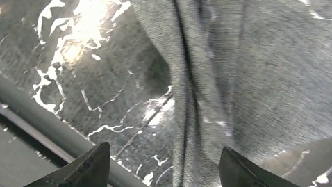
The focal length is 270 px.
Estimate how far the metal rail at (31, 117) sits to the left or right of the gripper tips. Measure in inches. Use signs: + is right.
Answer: -4.4
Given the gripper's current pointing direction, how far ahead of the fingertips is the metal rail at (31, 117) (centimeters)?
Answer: 6.8
